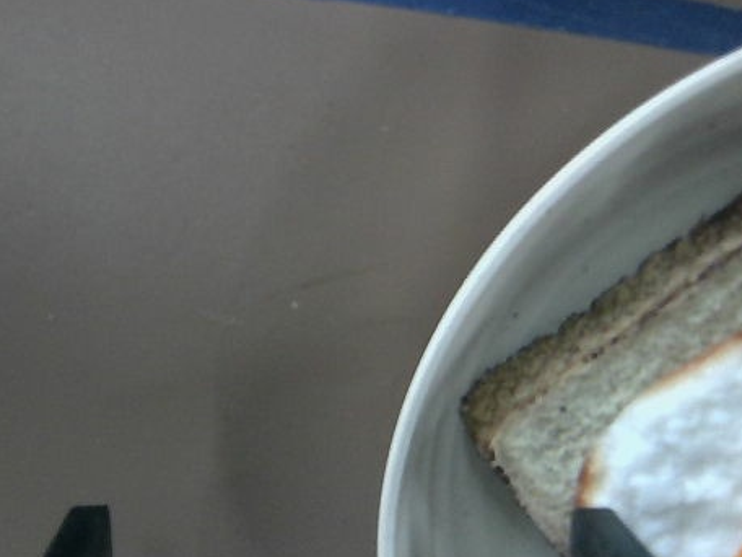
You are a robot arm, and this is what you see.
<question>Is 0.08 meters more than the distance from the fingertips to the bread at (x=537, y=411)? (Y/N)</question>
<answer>Y</answer>
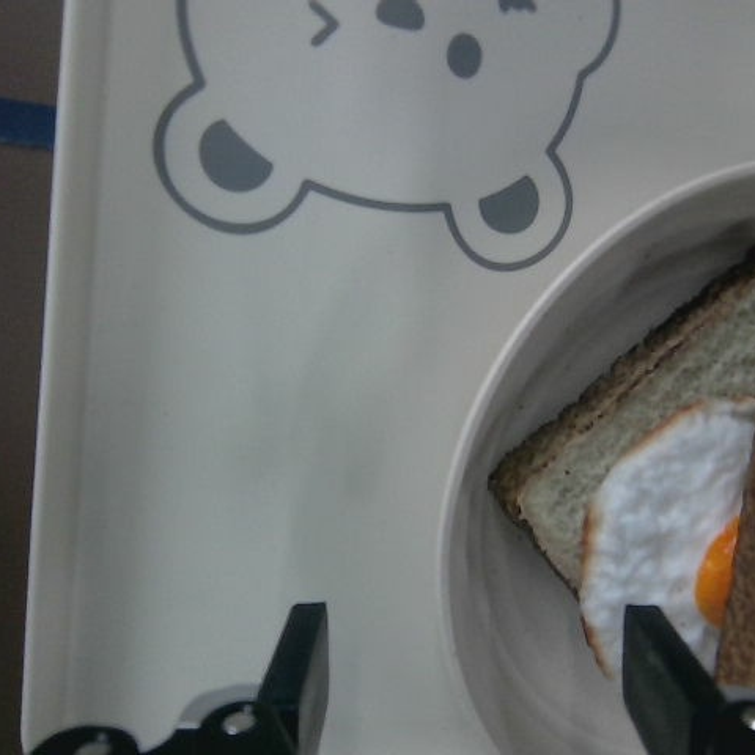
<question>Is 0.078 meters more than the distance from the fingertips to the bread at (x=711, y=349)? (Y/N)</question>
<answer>N</answer>
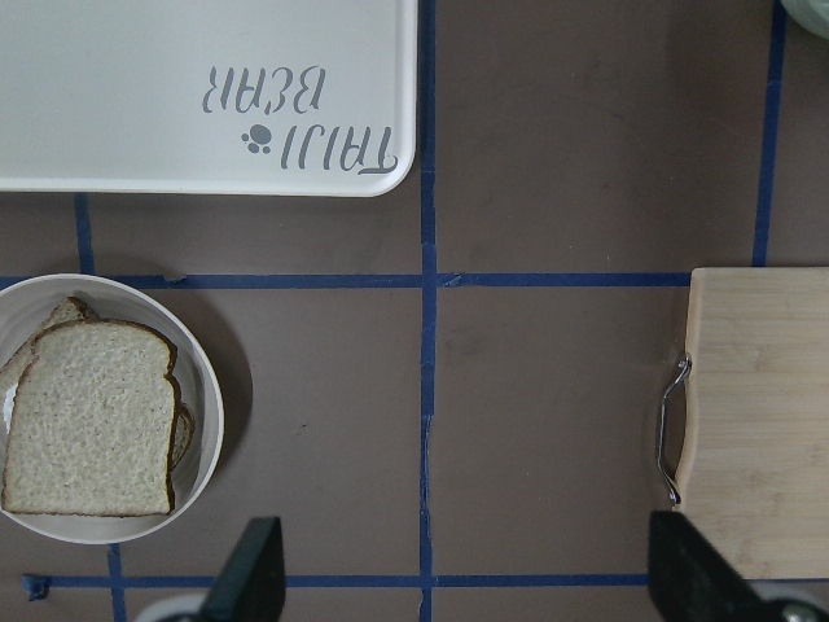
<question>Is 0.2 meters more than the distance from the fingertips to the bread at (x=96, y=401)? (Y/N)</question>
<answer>N</answer>
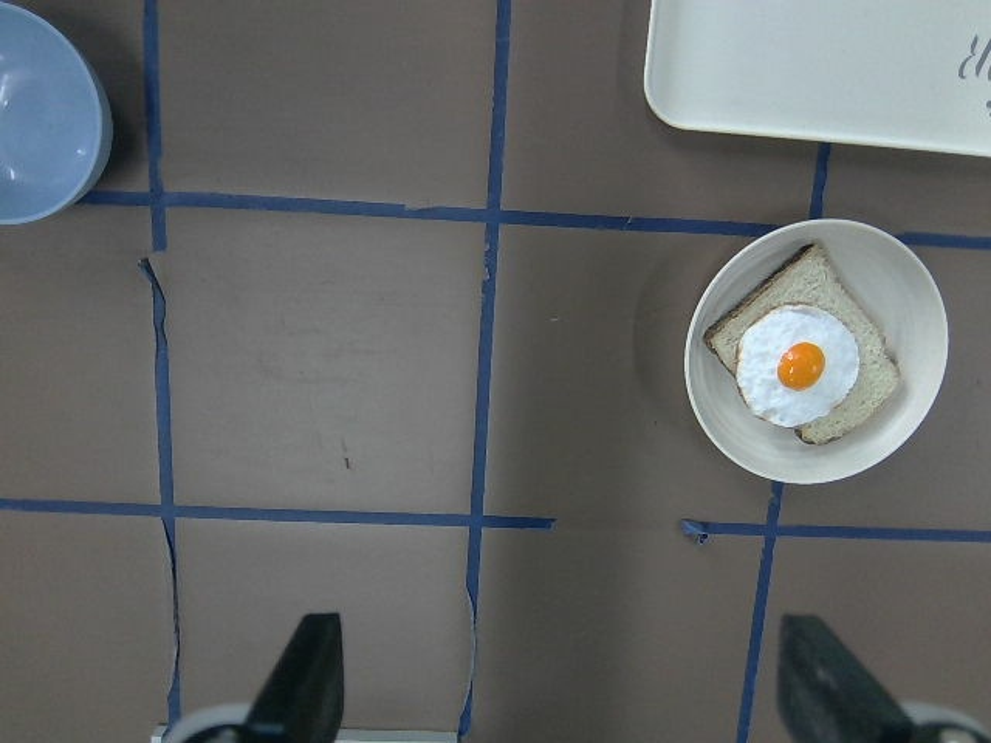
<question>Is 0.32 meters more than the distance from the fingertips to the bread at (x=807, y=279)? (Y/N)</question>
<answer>N</answer>
